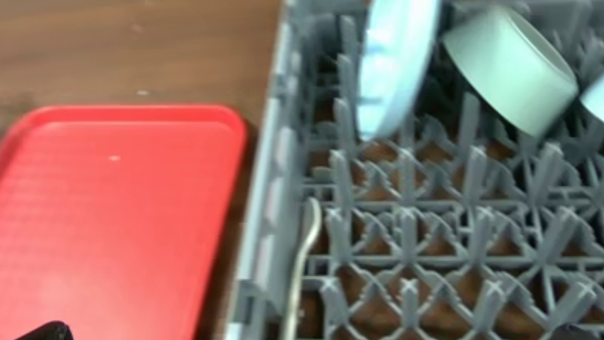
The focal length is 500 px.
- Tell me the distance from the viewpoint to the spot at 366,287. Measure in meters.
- The spot at 366,287 sits about 0.399 meters away.
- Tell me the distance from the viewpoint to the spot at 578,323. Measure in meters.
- The spot at 578,323 sits about 0.362 meters away.
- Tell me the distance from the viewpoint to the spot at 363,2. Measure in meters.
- The spot at 363,2 sits about 0.504 meters away.
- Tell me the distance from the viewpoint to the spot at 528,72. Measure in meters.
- The spot at 528,72 sits about 0.364 meters away.
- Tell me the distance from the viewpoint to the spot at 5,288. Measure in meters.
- The spot at 5,288 sits about 0.480 meters away.
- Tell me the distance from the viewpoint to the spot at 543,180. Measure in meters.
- The spot at 543,180 sits about 0.378 meters away.
